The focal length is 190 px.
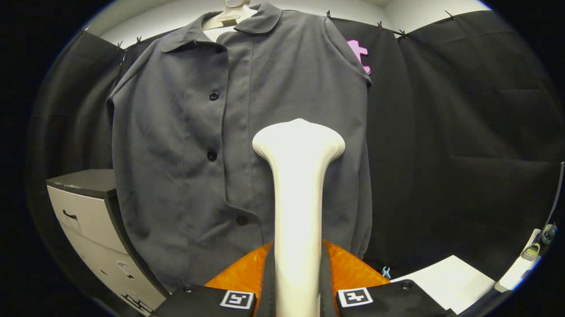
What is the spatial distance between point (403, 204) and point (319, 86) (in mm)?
1080

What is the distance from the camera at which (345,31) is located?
88.7cm

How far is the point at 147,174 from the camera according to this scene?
9.90 inches

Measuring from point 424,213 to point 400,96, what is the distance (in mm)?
832

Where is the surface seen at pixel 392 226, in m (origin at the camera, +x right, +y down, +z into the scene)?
(0.687, 0.492, 0.971)

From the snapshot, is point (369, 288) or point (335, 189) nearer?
point (369, 288)

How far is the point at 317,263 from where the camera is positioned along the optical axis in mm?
107

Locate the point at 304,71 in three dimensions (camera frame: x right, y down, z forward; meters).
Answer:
(0.031, -0.159, 0.267)

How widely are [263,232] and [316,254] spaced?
152 millimetres

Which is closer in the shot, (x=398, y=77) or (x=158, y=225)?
(x=158, y=225)

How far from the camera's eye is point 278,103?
0.265 metres

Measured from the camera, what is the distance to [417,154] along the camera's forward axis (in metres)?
0.932

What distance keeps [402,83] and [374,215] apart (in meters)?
0.975

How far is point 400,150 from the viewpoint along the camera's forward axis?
0.942 meters

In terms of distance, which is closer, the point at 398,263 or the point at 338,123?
the point at 338,123

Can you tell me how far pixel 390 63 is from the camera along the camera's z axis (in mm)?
918

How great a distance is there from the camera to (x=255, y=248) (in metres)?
0.242
